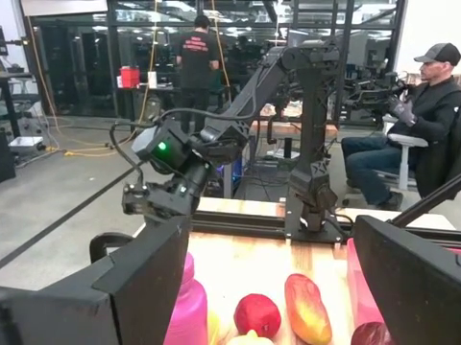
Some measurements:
If the image were flipped top-to-bottom, would the purple bottle located at 184,317 lie to the left or right of the red fruit located at 257,316?
Left
Suppose the red fruit located at 257,316 and the purple bottle located at 184,317 swapped spots. In the image, which side of the purple bottle located at 184,317 would the red fruit located at 257,316 then be on: left or right?
Left
